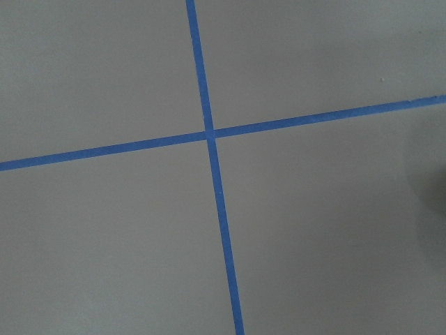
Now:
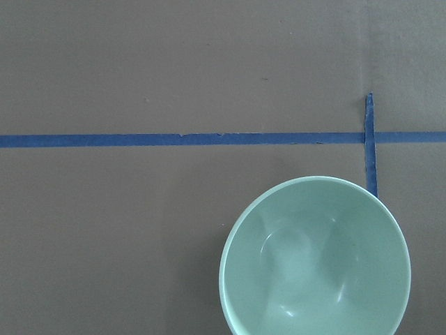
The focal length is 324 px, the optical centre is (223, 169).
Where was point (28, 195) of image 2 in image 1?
[314, 155]
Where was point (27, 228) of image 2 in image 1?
[316, 177]
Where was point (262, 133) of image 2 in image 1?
out of view
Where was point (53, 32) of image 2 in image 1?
[313, 41]
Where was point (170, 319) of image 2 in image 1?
[417, 229]
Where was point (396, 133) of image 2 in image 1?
out of view
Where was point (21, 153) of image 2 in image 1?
[305, 128]
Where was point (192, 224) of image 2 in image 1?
[425, 163]
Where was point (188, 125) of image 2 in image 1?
[414, 93]
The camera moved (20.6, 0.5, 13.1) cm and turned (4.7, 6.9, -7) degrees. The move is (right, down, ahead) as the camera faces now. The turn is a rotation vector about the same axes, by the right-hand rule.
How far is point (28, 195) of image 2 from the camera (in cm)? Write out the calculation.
Match in image 1: (314, 155)
Lens distortion: small
Corrected for the turn = (314, 155) rotated by (-4.7, -6.9, 7) degrees = (273, 190)
Parallax in x = 273 - 28 = 245 px
Pixels from centre = 273 - 223 = 50 px
Depth = (focal length · move right - pixels from centre · move ahead) / parallax = (324 · 20.6 - 50 · 13.1) / 245 = (6674.4 - 655) / 245 = 6019.4 / 245 = 24.6 cm
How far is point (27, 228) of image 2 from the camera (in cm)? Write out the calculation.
Match in image 1: (316, 177)
Lens distortion: small
Corrected for the turn = (316, 177) rotated by (-4.7, -6.9, 7) degrees = (272, 212)
Parallax in x = 272 - 27 = 245 px
Pixels from centre = 272 - 223 = 49 px
Depth = (focal length · move right - pixels from centre · move ahead) / parallax = (324 · 20.6 - 49 · 13.1) / 245 = (6674.4 - 641.9) / 245 = 6032.5 / 245 = 24.6 cm
